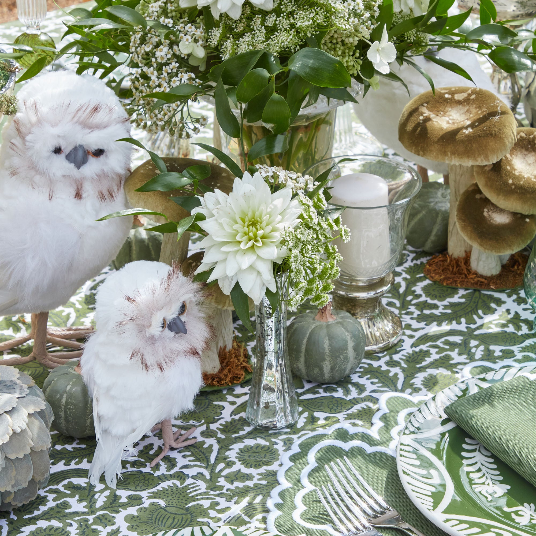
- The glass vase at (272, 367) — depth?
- The camera is 107.0 centimeters from the glass vase at (272, 367).
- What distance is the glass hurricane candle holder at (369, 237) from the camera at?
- It's roughly 114.0 centimeters from the lens.
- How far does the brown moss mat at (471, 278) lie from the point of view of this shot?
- The camera is 132.9 centimeters from the brown moss mat at (471, 278).
